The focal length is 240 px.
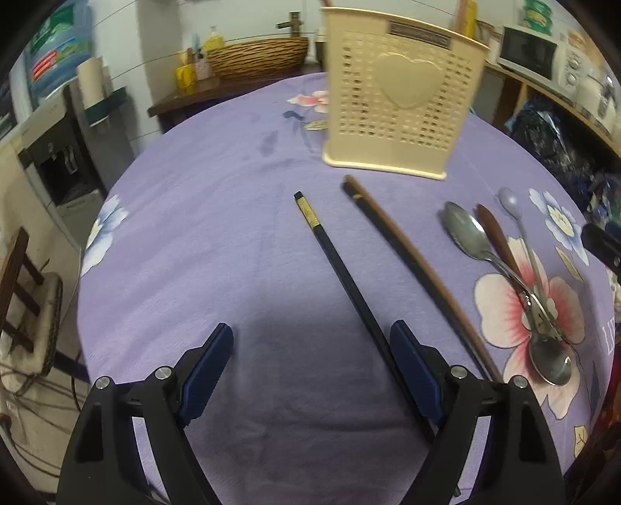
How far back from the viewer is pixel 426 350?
8.3 cm

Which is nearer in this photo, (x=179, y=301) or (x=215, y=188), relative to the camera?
(x=179, y=301)

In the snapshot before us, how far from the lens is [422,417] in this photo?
93 mm

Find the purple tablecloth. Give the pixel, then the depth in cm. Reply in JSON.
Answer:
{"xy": [202, 232], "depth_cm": 16.8}

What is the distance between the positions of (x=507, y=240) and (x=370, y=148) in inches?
6.26

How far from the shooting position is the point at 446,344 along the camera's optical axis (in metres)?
0.118

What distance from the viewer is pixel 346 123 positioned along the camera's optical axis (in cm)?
18.5

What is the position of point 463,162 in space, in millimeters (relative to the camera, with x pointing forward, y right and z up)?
(245, 198, 128)

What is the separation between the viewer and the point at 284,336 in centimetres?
12.4

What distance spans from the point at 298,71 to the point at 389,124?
2.368ft

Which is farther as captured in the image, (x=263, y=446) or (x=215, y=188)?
(x=215, y=188)

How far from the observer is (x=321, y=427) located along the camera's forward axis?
0.311ft

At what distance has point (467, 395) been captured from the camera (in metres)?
0.055

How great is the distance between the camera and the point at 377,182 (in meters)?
0.206

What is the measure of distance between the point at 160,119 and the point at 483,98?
148.8cm

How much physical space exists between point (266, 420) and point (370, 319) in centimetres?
7.8

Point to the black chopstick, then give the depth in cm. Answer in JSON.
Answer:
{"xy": [337, 264], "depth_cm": 15.1}

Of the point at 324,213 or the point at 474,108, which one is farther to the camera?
the point at 474,108

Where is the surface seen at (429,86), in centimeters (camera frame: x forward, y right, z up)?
(13.8, 9.8, 14.4)

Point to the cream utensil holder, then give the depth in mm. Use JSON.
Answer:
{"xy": [399, 101], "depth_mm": 157}
